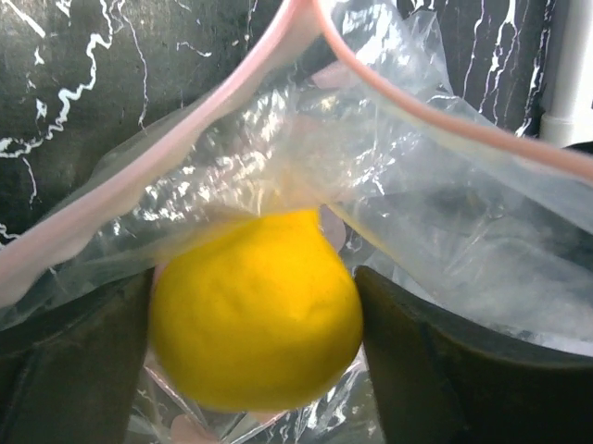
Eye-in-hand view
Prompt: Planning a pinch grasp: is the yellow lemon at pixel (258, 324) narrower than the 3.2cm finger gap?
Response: no

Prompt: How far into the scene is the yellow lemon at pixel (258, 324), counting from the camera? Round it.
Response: 11cm

